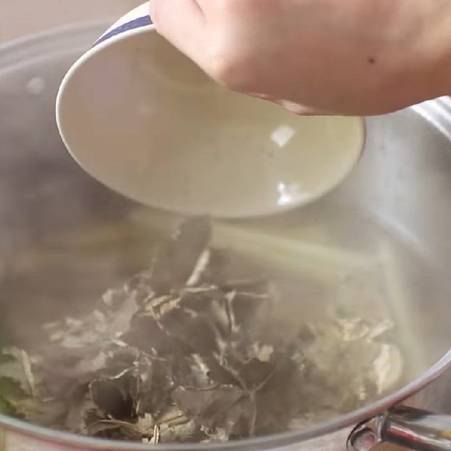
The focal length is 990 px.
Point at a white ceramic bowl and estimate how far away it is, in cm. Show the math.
Pixel: (194, 133)
Edges: (61, 88), (340, 180)
Span in pixels = sqrt((340 - 61)^2 + (180 - 88)^2) = 294 px
Physical span: about 11.5 cm
Distance from the camera = focal length * physical span / span in pixels = 990 * 11.5 / 294 = 38.7 cm
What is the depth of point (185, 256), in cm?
42.4
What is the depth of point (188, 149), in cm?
39.5
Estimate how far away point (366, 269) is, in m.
0.425
